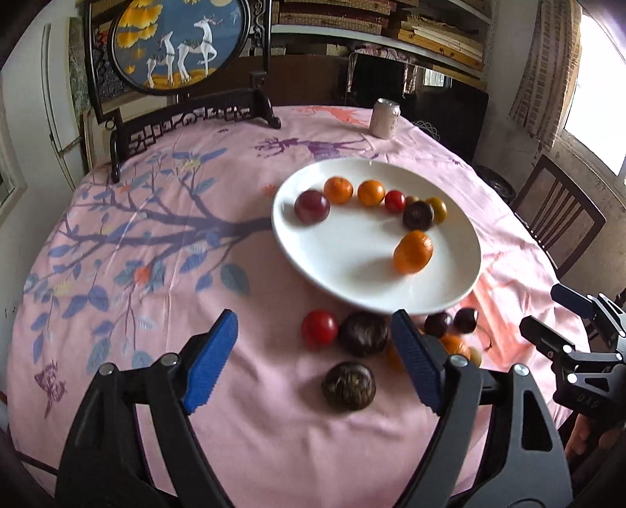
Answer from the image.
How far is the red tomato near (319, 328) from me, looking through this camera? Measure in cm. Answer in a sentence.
From the lens, the red tomato near (319, 328) is about 17.9 cm away.
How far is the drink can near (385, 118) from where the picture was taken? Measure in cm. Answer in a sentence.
From the viewpoint of this photo, the drink can near (385, 118) is 47.7 cm away.
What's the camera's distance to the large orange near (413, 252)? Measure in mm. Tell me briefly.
The depth of the large orange near (413, 252) is 216 mm.
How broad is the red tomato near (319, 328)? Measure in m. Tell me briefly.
Width-wise, the red tomato near (319, 328) comes in at 0.029 m.
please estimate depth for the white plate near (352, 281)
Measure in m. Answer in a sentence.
Looking through the camera, the white plate near (352, 281) is about 0.232 m away.
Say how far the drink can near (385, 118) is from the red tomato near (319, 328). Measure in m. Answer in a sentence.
The straight-line distance between the drink can near (385, 118) and the red tomato near (319, 328) is 0.495 m.
